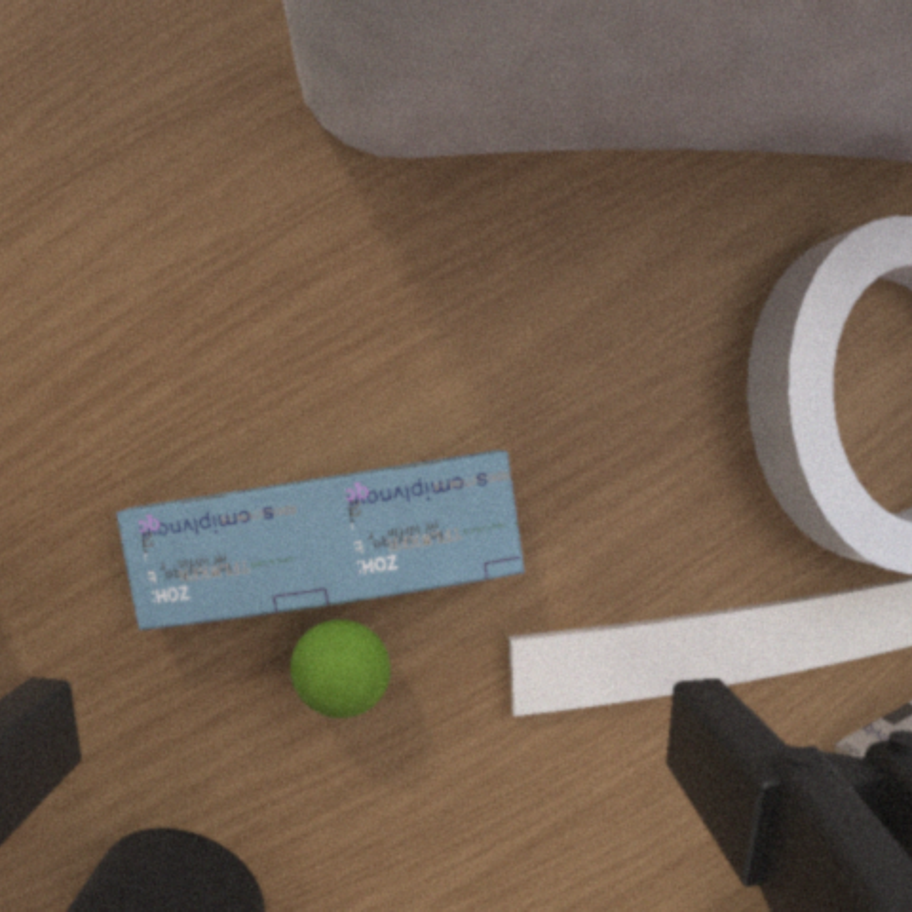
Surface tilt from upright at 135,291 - 90 deg
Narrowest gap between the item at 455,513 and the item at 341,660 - 0.5 cm
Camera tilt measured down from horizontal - 83 deg
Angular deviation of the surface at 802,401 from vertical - 90 deg
